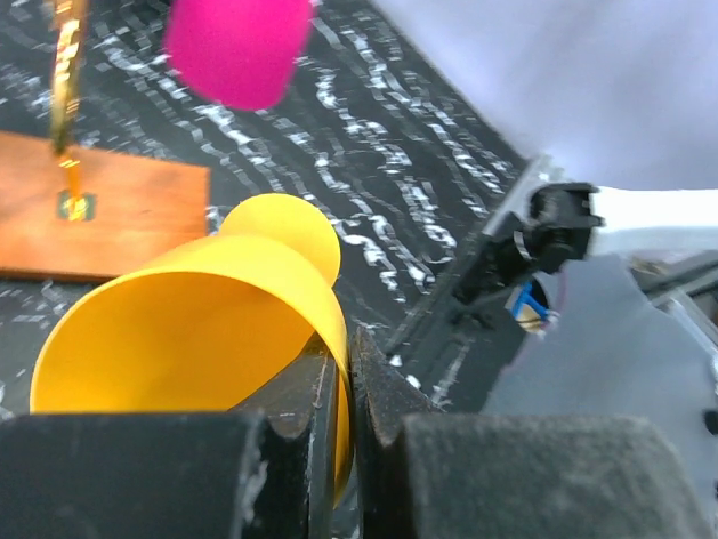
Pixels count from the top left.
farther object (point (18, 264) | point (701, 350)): point (701, 350)
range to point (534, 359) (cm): 58
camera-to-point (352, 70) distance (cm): 63
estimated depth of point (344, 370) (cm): 11
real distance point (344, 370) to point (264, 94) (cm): 24
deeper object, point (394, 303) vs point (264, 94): point (394, 303)
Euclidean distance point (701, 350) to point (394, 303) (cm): 64
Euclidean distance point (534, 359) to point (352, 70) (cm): 46
